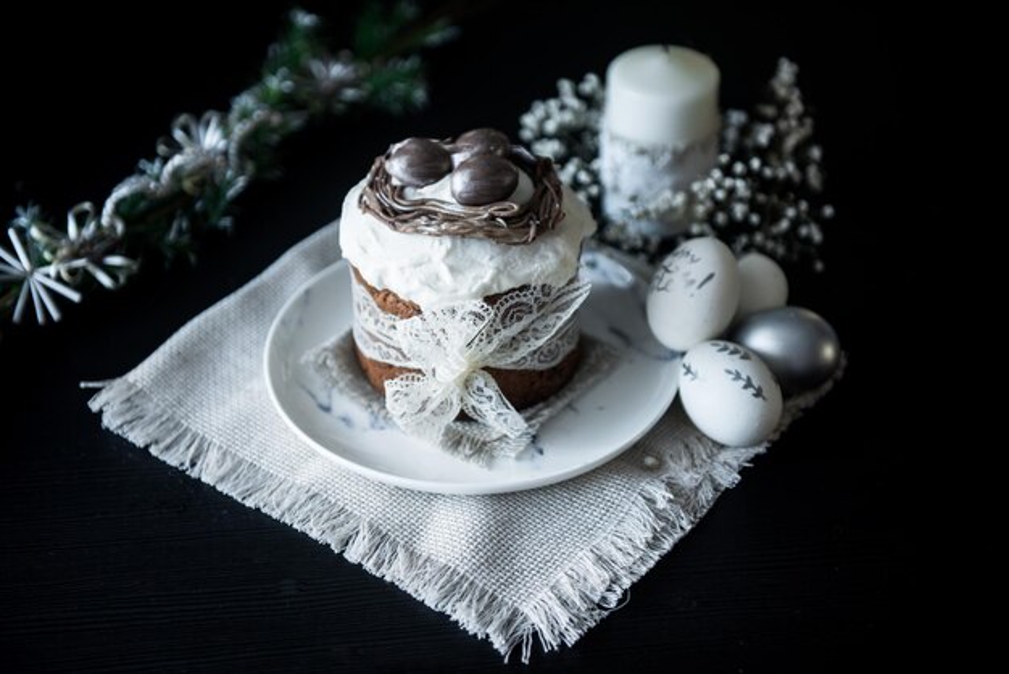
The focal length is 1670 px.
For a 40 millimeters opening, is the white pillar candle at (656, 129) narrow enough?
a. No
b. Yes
a.
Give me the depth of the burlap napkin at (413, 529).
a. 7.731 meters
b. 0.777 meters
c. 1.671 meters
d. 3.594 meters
b.
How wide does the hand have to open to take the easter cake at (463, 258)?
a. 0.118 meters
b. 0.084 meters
a.
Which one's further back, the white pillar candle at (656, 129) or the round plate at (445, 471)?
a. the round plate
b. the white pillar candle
b.
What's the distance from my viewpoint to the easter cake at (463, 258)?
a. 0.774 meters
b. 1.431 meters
a.
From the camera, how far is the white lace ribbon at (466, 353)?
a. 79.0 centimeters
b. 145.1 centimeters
a.
